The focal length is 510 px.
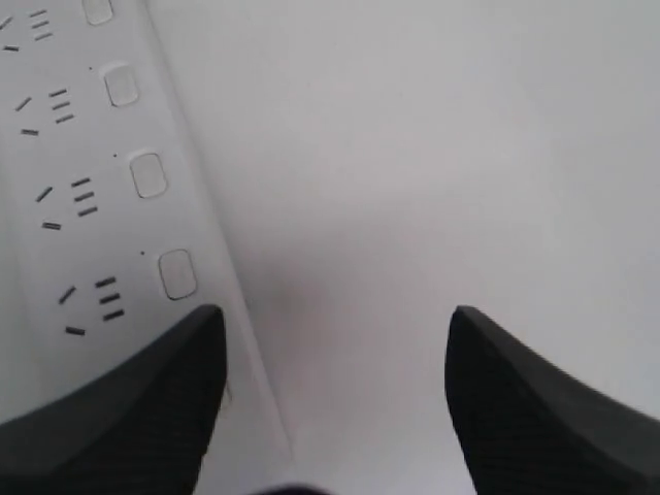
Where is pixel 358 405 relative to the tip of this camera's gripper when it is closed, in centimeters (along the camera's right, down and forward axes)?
(1.0, 3.5, 7.7)

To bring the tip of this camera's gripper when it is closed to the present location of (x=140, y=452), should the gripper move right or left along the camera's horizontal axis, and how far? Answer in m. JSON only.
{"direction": "left", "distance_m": 0.028}

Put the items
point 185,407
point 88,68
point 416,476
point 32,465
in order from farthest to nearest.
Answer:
point 88,68 → point 416,476 → point 185,407 → point 32,465

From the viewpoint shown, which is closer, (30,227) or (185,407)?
(185,407)

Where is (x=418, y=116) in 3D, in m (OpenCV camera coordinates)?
(0.040, -0.050, 0.229)

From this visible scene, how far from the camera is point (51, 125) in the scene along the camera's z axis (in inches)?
8.01

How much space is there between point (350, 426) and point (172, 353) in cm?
12.2

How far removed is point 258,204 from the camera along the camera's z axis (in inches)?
8.67

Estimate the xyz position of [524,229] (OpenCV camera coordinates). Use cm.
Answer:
(8.1, 0.1, 21.2)

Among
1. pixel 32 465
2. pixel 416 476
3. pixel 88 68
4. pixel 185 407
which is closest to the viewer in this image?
pixel 32 465

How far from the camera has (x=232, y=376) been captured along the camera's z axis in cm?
17.7

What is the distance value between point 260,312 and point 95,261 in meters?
0.065

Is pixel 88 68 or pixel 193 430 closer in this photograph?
pixel 193 430

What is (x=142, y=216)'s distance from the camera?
0.192 meters

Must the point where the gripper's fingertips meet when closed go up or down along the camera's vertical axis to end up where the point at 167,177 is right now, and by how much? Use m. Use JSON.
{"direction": "up", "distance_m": 0.052}

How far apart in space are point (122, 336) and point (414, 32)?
7.19 inches

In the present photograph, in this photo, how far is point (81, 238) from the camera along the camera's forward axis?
7.50 inches

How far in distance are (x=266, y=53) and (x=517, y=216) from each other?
0.445 feet

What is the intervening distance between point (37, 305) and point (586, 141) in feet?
0.750

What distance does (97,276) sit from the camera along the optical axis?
187 millimetres

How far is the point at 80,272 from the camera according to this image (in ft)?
0.614

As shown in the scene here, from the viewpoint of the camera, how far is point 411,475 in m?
0.189

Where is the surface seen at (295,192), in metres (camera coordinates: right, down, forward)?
(-0.015, -0.015, 0.221)

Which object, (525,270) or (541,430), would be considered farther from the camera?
(525,270)

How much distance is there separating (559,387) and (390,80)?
0.587 ft

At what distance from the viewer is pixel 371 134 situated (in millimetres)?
227

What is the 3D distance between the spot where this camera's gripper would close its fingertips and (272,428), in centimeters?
7.1
